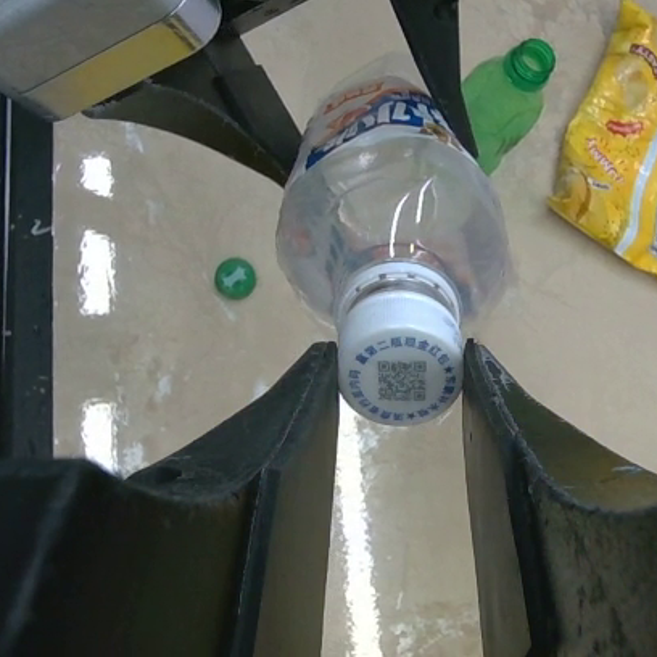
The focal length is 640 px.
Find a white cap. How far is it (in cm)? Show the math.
Location: (400, 338)
Endpoints: (400, 263), (400, 424)
Apparent span = 424 − 263 = 161 px
True span ≈ 3.8 cm
Depth = focal length × true span / apparent span = 640 × 3.8 / 161 = 15.1 cm
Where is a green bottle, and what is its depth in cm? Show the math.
Location: (503, 86)
Endpoints: (475, 70), (534, 123)
Apparent span = √((534 − 475)² + (123 − 70)²) = 79 px
True span ≈ 5.6 cm
Depth = focal length × true span / apparent span = 640 × 5.6 / 79 = 45.4 cm
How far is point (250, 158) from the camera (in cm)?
22.0
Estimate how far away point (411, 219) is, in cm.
16.9
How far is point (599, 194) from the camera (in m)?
0.536
